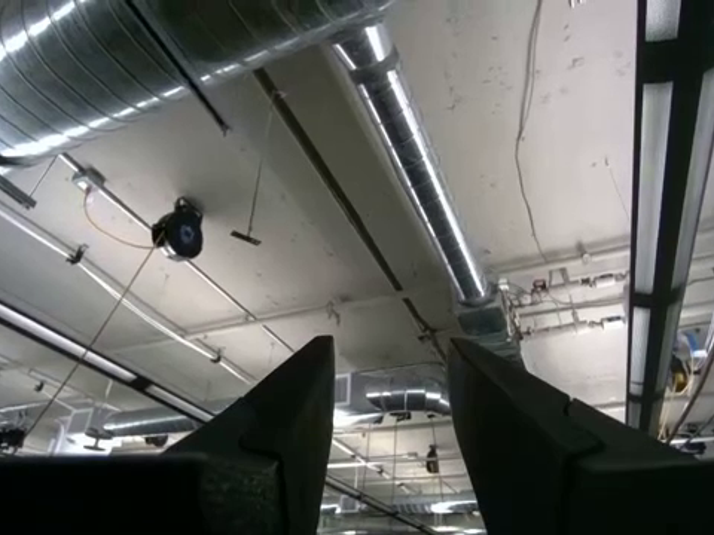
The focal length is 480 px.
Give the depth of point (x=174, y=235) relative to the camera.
2.665 metres

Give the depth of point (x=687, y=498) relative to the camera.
0.041 metres

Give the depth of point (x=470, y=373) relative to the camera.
0.090 metres

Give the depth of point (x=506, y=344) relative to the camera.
3.145 metres

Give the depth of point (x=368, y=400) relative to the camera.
3.792 metres

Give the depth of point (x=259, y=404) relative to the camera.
0.071 metres

